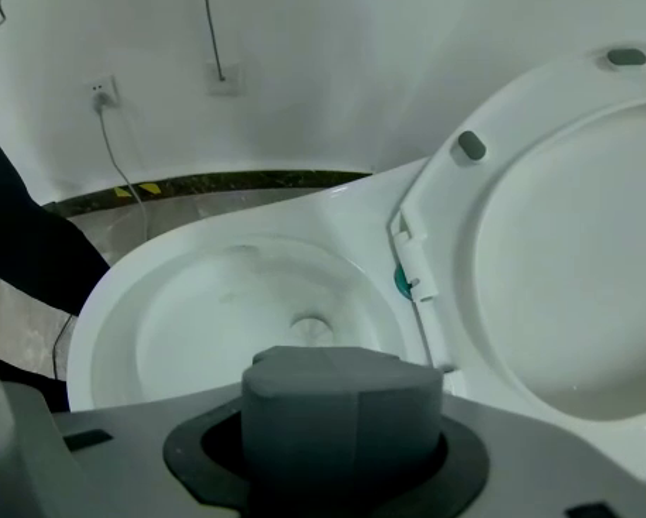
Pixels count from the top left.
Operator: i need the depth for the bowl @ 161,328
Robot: In this image, the depth of the bowl @ 161,328 is roughly 23.9 centimeters.
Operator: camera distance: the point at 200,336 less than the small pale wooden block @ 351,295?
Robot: This image doesn't seem to have a small pale wooden block in it.
